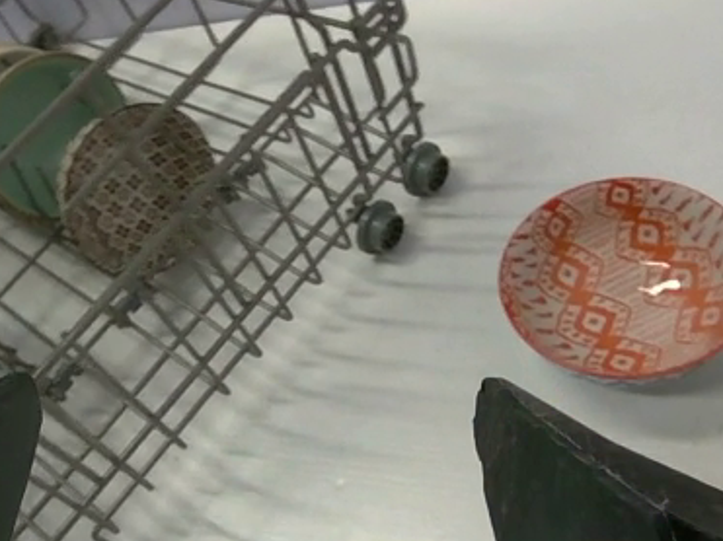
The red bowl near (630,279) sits forty-four centimetres from the camera.
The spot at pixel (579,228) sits forty-four centimetres from the camera.
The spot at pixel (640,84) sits fifty-three centimetres from the camera.
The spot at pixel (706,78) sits fifty-two centimetres from the camera.
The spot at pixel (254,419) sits forty-six centimetres from the camera.
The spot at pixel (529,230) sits forty-two centimetres from the camera.
